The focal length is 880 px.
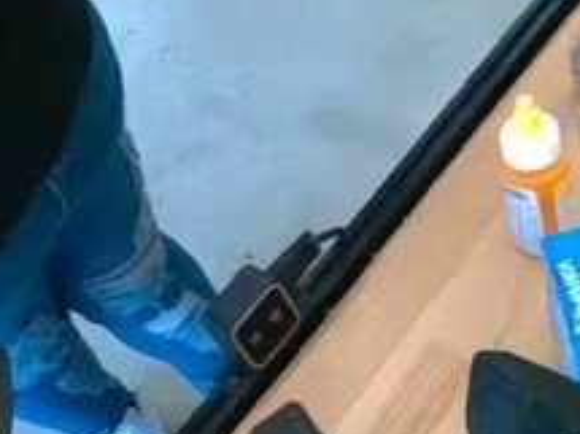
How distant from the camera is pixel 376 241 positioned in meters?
0.573

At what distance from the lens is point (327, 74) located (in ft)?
6.209

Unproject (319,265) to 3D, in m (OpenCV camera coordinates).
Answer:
(0.016, 0.031, 0.562)

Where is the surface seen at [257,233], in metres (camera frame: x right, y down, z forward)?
(-0.069, 0.032, 1.703)

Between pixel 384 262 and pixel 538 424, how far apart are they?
46.9 centimetres

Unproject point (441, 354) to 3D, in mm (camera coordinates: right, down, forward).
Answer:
(83, 78, 512)

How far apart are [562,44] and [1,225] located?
41.2cm

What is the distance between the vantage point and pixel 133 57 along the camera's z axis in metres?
2.134

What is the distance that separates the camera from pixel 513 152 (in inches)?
18.25

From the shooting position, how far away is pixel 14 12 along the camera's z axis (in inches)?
24.35

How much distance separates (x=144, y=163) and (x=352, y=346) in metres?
1.436

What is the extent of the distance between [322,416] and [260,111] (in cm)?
142.3

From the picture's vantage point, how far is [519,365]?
103 millimetres

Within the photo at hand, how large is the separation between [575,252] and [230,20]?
1802 millimetres

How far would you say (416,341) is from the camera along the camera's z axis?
0.521 metres

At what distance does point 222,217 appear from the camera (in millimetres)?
1752

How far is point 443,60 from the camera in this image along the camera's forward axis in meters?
1.805

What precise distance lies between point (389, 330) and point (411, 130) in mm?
1231
